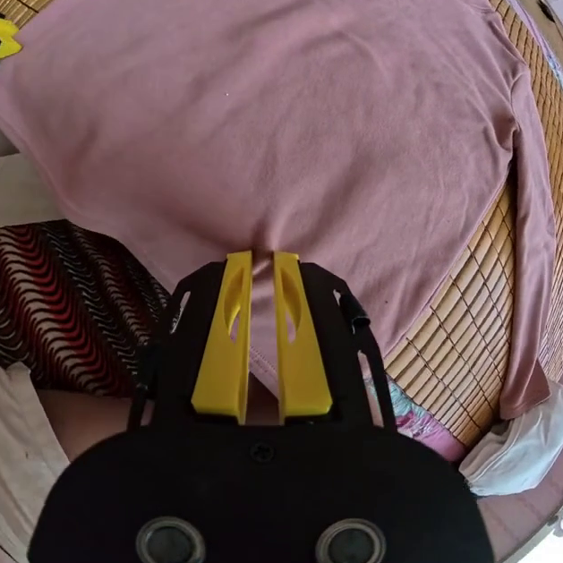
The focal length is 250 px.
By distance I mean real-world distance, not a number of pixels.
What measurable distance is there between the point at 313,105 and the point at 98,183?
0.21m

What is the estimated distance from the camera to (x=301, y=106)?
18.9cm

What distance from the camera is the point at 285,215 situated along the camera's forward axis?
0.21m

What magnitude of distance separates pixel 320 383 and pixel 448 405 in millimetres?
436

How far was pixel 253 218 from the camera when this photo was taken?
20.4cm

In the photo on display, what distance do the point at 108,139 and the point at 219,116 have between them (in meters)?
0.10

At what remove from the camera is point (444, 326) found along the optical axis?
0.29 metres

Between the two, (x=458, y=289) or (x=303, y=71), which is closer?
(x=303, y=71)

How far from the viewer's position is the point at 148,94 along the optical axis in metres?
0.16

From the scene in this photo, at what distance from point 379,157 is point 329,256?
0.362ft

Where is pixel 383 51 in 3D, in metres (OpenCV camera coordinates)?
(0.121, -0.250, 0.193)

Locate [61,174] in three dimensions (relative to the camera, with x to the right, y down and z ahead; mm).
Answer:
(-213, -99, 169)

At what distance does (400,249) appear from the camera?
0.24 m

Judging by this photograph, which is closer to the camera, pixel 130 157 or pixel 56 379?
pixel 130 157

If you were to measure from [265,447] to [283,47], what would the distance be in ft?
0.92

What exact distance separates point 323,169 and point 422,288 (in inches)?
6.84

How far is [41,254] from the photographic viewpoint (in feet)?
0.93

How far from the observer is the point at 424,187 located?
0.23m

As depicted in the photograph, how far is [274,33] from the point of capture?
0.17 metres

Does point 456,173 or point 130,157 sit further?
point 456,173

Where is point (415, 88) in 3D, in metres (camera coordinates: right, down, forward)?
(0.160, -0.214, 0.210)
